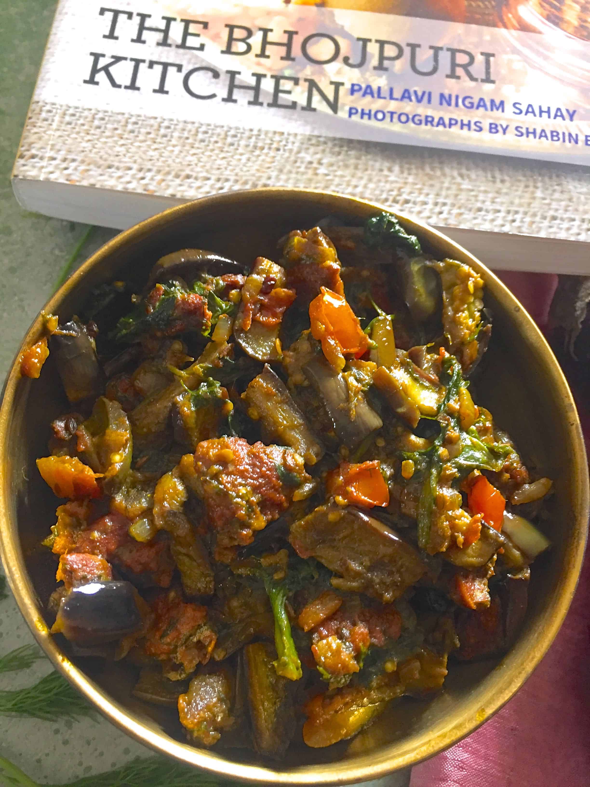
| depth at the purple eggplant skin near (190, 266) | 22.0 centimeters |
| depth at the green herb leaf near (435, 454) | 20.5 centimeters |
| depth at the chopped tomato piece near (337, 328) | 20.9 centimeters |
| depth at the dill leaf near (73, 258) | 28.0 centimeters |
| depth at the surface at (109, 377) | 22.3 centimeters |
| depth at the surface at (205, 270) | 22.4 centimeters |
